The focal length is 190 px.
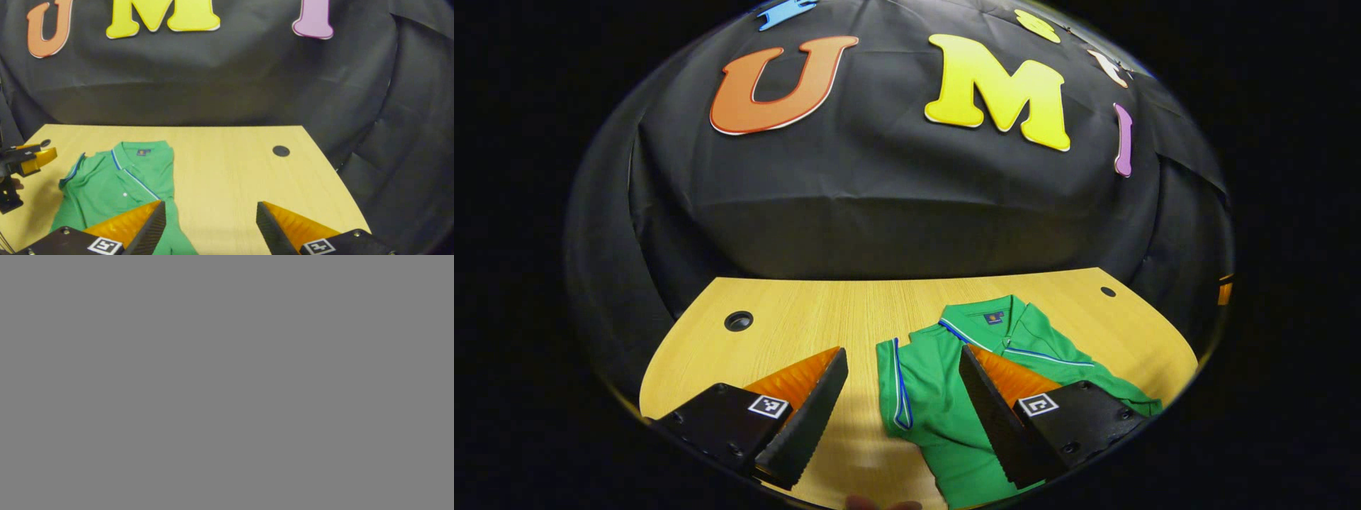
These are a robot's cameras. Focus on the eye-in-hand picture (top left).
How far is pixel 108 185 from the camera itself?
0.360 m

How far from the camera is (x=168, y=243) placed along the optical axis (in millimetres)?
262

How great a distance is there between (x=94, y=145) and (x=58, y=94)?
0.308 meters

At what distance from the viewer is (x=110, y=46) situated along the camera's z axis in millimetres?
443

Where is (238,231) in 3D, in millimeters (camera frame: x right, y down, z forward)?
(26, 227, 306)

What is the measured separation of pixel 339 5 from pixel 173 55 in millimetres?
591

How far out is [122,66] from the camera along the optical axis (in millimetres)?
486

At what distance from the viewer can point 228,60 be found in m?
0.509

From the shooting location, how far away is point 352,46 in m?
0.480

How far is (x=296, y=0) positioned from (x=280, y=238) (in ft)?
2.020

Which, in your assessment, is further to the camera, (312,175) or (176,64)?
(176,64)

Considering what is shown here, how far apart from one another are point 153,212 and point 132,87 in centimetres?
52.9

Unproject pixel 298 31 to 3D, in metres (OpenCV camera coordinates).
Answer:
(0.223, -0.321, 0.458)

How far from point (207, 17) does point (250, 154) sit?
0.458 m

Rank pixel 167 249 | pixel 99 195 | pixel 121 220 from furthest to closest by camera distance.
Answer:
pixel 99 195 → pixel 167 249 → pixel 121 220

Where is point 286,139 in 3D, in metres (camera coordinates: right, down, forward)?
(0.196, 0.046, 0.590)

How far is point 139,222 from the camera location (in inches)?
3.96

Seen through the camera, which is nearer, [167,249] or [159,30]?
[167,249]

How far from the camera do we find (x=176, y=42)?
1.530ft

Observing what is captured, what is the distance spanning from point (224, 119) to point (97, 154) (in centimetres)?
43.9

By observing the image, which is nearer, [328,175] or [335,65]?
[328,175]

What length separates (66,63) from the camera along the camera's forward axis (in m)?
0.430

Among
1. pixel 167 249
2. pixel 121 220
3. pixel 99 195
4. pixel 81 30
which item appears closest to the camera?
pixel 121 220
